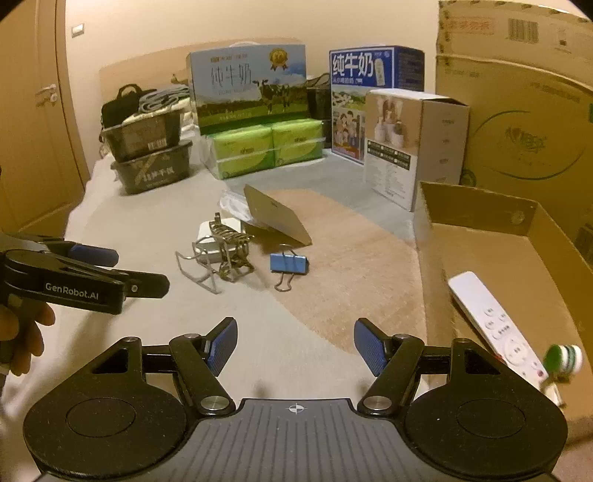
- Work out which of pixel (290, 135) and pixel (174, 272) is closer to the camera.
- pixel (174, 272)
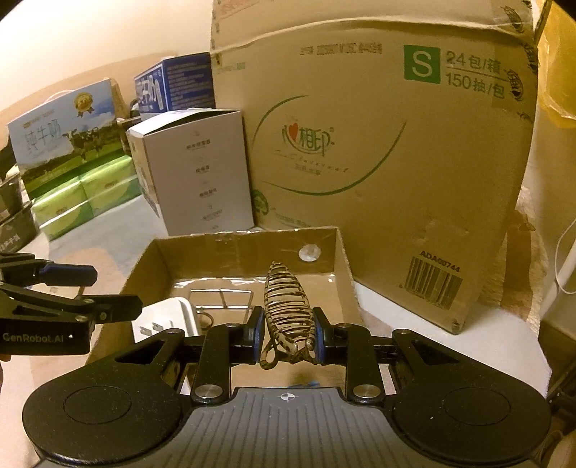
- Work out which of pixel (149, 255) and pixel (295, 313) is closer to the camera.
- pixel (295, 313)
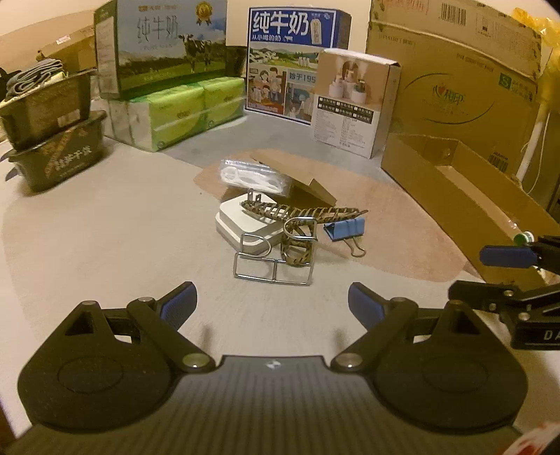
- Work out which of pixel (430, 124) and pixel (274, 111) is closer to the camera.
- pixel (430, 124)
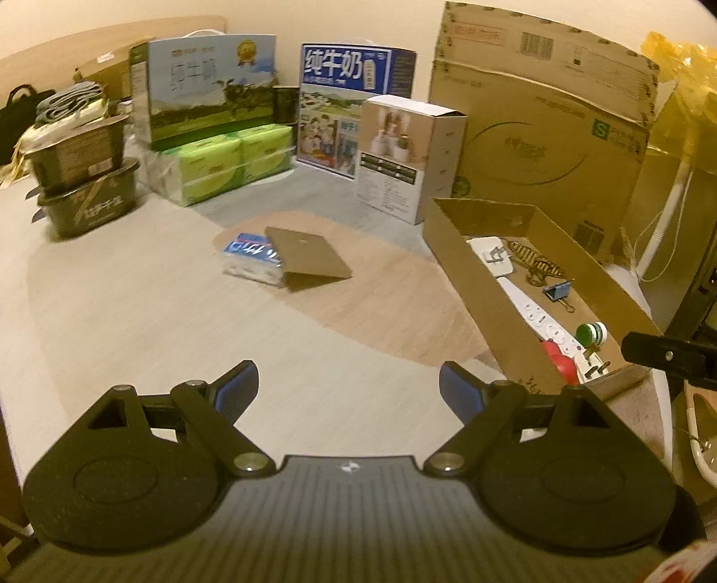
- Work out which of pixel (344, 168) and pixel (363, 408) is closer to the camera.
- pixel (363, 408)
